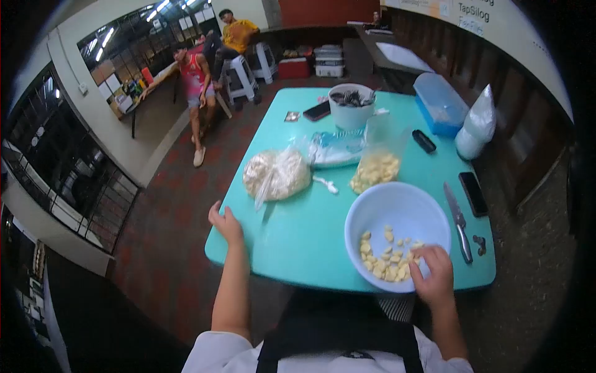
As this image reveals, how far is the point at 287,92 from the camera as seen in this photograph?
2.918 feet

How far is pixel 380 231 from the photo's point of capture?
440 mm

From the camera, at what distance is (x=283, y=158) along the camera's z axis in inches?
22.23

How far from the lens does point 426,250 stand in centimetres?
26.4

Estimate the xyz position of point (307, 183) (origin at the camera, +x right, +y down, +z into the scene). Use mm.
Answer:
(44, -25, 547)

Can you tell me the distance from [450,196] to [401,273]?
31.3 centimetres

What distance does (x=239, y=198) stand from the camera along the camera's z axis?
57.9 cm

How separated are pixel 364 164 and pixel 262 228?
0.32 m

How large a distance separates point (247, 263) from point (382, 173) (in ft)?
1.30

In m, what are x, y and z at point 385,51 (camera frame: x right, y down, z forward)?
(0.545, -0.814, 0.784)

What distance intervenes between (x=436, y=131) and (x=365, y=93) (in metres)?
0.32

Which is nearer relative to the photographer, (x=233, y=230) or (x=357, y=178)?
(x=233, y=230)

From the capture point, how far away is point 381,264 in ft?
1.24

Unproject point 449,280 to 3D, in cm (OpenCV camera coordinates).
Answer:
(27.3, 15.4, 21.8)

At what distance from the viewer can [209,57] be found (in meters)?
1.72

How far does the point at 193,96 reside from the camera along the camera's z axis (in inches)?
69.29

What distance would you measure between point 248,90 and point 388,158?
2.47m

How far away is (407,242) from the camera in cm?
40.1

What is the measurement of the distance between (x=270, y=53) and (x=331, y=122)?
2437 mm
